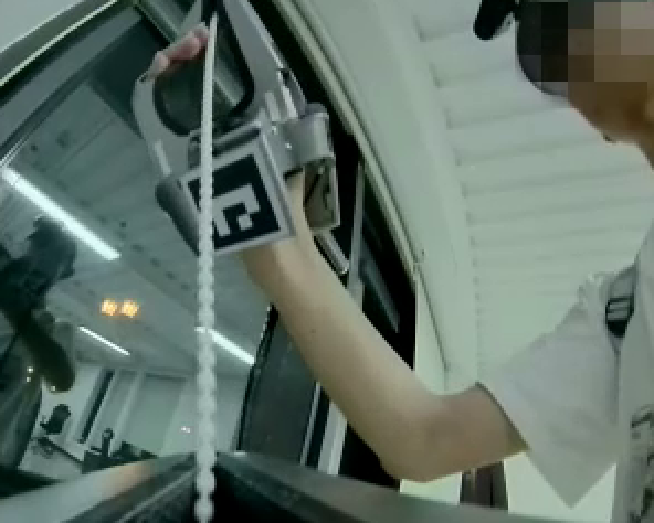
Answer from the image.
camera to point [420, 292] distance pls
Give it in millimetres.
Maybe 1947 millimetres.
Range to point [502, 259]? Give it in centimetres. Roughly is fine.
Around 231 centimetres.
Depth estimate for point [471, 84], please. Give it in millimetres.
About 1452 millimetres from the camera.
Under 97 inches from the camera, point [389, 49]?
Yep
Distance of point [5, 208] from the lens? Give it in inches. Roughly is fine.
I'd say 8 inches.
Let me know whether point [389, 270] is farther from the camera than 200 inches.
Nope
